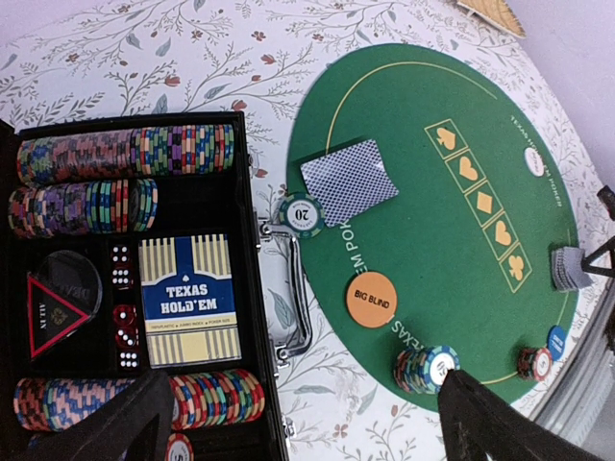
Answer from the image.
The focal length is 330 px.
Prompt: What is the separation between the fingertips and the orange disc? Tell me briefly.
Response: Estimated at 0.190 meters.

Prompt: How far laterally do the gripper fingers have to travel to be aligned with the black case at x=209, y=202? Tell me briefly.
Response: Around 0.074 meters to the left.

Prompt: From the tips of the fingers, how far forward along the approach axis is the black case? Tell me briefly.
Response: 0.168 meters.

